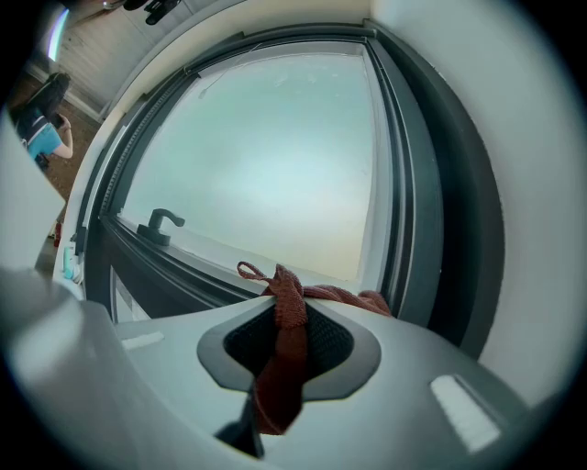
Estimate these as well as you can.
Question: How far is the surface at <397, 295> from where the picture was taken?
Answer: 0.087 m from the camera.

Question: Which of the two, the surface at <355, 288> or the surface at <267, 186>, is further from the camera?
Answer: The surface at <267, 186>, I'd say.

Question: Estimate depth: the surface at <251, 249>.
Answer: I'd estimate 0.195 m.

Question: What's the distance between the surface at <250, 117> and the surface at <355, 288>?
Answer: Around 0.376 m, point to point.

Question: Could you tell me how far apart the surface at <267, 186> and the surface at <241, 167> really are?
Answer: Roughly 0.068 m.

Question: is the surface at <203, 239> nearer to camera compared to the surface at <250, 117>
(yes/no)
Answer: Yes.

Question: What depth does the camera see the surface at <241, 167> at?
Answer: Looks like 0.224 m.

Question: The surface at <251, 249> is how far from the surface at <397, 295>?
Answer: Around 0.180 m.

